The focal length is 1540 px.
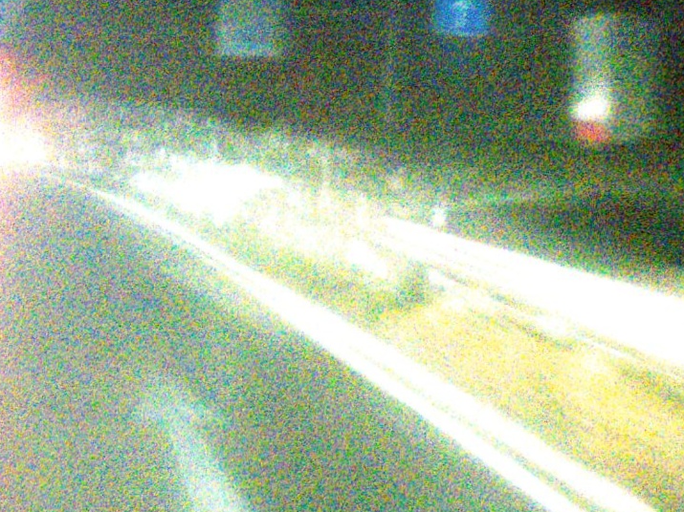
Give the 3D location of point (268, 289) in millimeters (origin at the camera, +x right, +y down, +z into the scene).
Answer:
(-740, 323, 15667)

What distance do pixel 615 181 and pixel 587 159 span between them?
0.41m

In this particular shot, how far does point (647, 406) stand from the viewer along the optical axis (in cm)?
716

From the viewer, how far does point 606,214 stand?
1495cm

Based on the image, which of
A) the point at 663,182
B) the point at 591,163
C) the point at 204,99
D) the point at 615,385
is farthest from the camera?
the point at 204,99

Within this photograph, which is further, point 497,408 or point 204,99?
point 204,99

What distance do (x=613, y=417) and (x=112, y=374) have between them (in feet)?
11.6

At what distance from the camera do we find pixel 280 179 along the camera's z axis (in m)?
23.1

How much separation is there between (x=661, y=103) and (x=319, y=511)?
35.4ft

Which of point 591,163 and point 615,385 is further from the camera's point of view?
point 591,163

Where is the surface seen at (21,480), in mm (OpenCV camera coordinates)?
(-1434, 969, 6897)

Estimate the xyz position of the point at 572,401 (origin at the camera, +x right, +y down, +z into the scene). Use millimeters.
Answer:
(1170, 709, 8240)

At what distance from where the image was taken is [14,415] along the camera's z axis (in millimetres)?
8522

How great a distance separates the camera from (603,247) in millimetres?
14116

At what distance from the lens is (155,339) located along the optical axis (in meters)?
11.6

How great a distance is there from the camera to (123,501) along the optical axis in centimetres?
647

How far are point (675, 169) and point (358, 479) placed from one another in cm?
842

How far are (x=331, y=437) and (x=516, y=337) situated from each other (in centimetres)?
167

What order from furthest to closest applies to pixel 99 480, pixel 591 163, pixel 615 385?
pixel 591 163, pixel 615 385, pixel 99 480

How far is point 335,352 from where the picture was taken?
11.4 m

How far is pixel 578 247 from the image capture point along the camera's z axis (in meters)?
14.4

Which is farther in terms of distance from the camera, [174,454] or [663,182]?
[663,182]

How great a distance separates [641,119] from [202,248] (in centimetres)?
722
